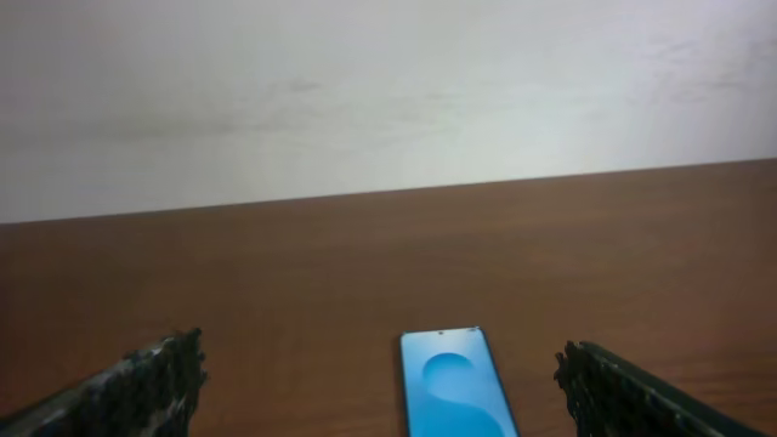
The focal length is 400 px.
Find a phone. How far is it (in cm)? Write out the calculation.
Location: (457, 404)
Endpoints: (404, 389), (499, 381)
Apparent size = √((499 - 404)² + (389 - 381)²) = 95 px
Actual size ≈ 7.4 cm
Distance = focal length × actual size / apparent size = 400 × 7.4 / 95 = 31.2 cm
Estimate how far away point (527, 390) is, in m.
0.304
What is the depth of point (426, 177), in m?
0.631
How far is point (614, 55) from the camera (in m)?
0.571
